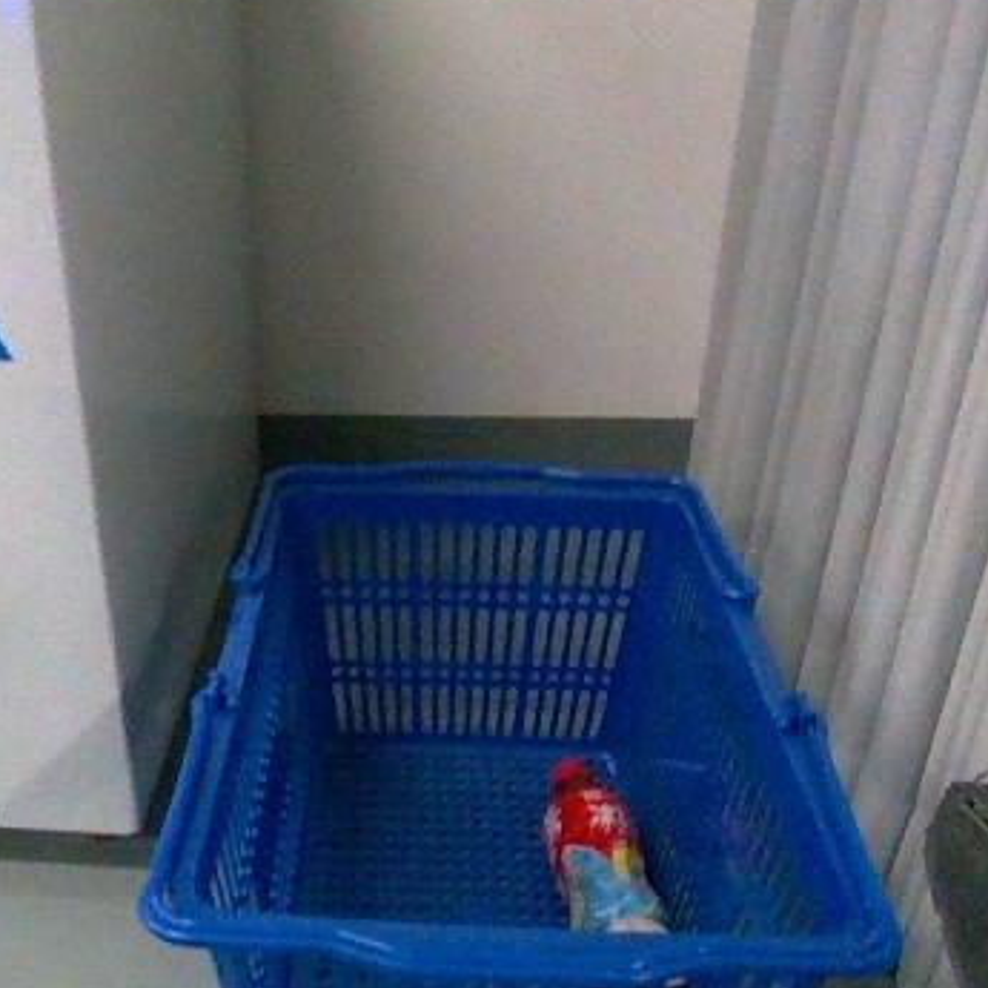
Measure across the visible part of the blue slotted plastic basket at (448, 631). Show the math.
True size ≈ 32.6 cm
Opposite edges: (174, 800), (860, 846)
Size in pixels = √((860 − 174)² + (846 − 800)²) = 688 px
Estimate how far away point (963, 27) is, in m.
0.57
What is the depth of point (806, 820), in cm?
54.4
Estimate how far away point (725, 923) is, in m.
0.65
